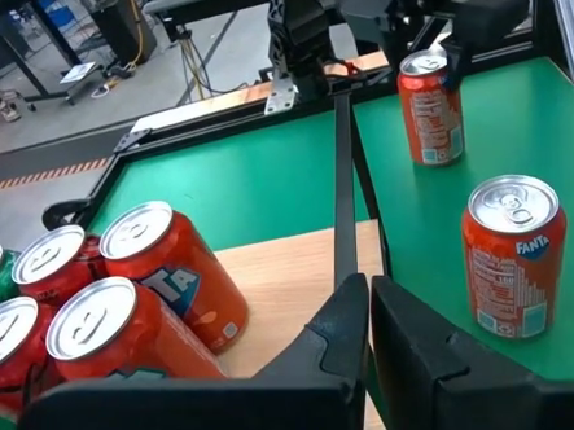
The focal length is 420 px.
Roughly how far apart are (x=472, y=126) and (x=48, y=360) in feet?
1.657

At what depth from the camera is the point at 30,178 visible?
309.4cm

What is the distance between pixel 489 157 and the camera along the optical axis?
0.471 meters

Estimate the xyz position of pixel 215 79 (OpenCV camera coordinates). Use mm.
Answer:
(-514, -998, 3169)

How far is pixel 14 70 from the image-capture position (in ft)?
14.726

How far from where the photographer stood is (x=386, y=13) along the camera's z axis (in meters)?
0.338

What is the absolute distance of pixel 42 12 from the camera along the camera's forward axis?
13.033 ft

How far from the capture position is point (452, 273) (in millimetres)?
377

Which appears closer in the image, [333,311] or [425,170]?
[333,311]

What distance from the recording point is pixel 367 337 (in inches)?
2.80

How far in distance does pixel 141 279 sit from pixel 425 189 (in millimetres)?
323

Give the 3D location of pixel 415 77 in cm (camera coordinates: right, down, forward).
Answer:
(13.3, -14.3, 42.4)

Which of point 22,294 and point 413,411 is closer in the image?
point 413,411

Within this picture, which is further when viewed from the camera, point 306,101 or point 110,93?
point 110,93

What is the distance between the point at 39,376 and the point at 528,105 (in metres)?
0.576

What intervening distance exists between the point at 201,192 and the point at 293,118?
19.8 centimetres

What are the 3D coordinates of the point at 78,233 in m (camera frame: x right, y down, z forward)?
(-0.152, 0.014, 0.323)

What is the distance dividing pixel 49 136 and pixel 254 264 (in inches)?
146.66

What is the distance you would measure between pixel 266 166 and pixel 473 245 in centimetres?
39.8

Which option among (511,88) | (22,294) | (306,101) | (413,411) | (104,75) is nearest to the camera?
(413,411)

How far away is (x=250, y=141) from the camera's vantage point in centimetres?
69.2

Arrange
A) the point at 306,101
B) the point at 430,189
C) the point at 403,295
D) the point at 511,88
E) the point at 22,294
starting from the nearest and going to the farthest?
the point at 403,295
the point at 22,294
the point at 430,189
the point at 511,88
the point at 306,101

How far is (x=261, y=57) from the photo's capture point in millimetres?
3203
